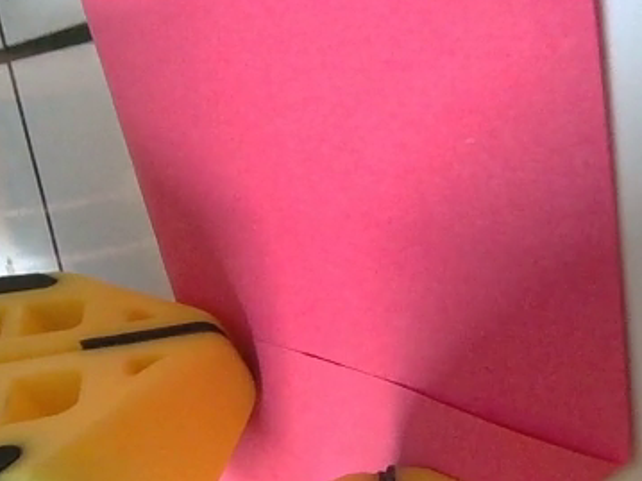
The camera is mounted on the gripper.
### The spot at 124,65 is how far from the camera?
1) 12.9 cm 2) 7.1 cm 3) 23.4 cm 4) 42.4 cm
1

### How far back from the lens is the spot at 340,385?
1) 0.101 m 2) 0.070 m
1

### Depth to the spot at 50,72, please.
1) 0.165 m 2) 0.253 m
1

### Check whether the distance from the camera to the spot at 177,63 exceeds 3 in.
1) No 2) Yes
2

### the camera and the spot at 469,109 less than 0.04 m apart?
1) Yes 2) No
2

